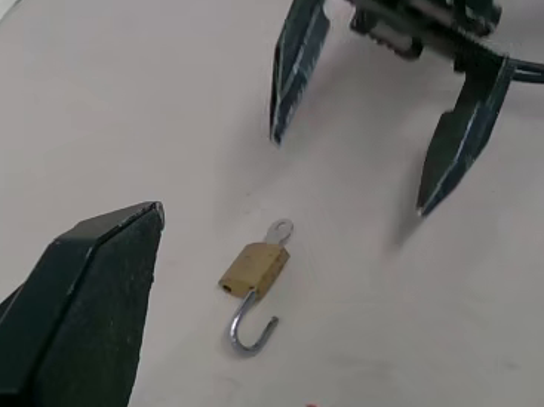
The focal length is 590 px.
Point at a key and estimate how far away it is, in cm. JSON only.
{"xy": [257, 267], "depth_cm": 24.5}
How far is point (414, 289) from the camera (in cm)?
24.5
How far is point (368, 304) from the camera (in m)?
0.24
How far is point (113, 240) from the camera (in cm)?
8.0
